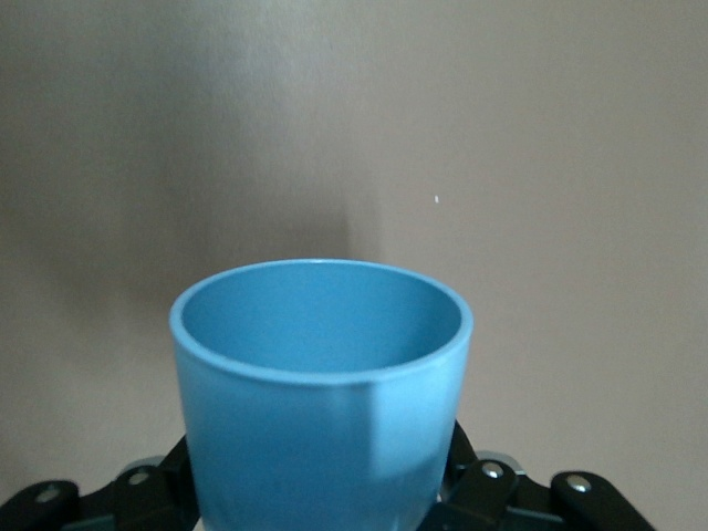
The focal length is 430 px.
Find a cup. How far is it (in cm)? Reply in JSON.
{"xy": [320, 409], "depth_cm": 8.8}
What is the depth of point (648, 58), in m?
0.234
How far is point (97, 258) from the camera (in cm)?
17.5
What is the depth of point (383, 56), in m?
0.196
